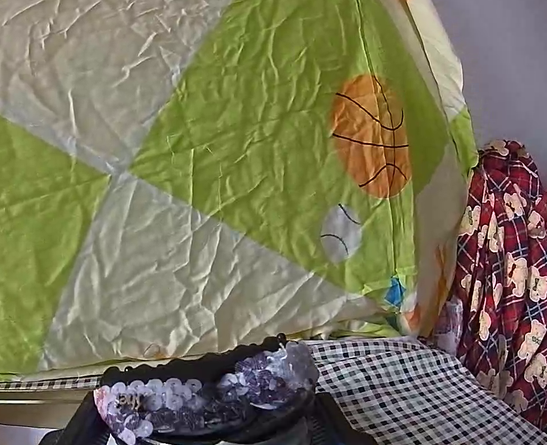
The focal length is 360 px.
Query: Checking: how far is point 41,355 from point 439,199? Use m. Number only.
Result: 0.602
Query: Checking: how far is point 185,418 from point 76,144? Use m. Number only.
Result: 0.287
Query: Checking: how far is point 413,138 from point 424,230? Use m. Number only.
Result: 0.148
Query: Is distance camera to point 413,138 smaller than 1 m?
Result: yep
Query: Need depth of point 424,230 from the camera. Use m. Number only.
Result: 0.537
